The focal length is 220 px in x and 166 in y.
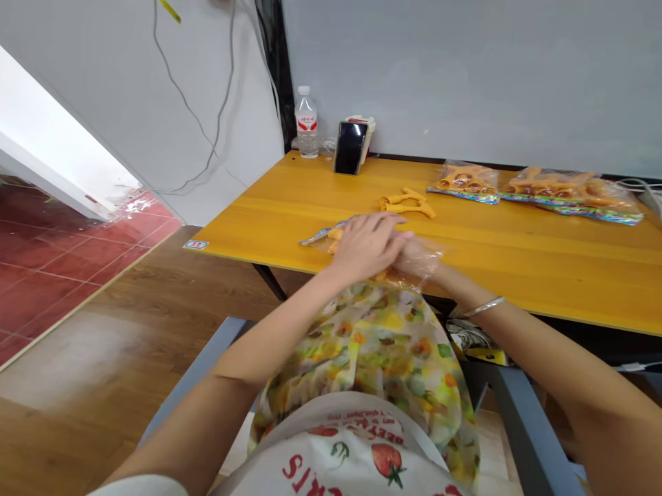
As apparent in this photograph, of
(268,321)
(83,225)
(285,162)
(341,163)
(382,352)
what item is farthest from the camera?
(83,225)

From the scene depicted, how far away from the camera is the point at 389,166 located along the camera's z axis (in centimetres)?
67.4

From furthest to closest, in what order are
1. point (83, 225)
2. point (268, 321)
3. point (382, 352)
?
point (83, 225) > point (382, 352) > point (268, 321)

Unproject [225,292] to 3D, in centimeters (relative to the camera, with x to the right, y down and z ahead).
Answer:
(-53.5, 29.8, 111.1)

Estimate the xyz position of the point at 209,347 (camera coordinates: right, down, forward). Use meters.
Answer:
(-0.212, 0.229, 0.382)

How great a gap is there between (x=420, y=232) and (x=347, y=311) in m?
0.288

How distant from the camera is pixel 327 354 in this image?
1.443 ft

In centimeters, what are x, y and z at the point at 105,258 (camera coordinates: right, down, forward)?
(-153.9, 9.7, 149.4)

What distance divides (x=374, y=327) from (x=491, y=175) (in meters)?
0.618

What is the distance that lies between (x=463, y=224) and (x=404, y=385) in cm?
42.9

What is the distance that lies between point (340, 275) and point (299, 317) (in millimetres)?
90

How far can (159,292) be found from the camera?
3.690 ft

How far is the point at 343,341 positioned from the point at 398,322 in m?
0.128

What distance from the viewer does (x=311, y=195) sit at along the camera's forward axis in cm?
54.4

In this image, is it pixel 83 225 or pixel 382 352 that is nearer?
pixel 382 352

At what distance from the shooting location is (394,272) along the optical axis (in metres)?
0.389

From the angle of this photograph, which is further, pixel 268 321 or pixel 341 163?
pixel 341 163

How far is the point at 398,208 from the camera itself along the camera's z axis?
0.496 m

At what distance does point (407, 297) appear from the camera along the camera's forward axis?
47.4 cm

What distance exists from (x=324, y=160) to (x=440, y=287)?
604 millimetres

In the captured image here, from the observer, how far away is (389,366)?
39.8 cm

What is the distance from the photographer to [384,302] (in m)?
0.462

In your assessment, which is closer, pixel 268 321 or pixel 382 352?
pixel 268 321
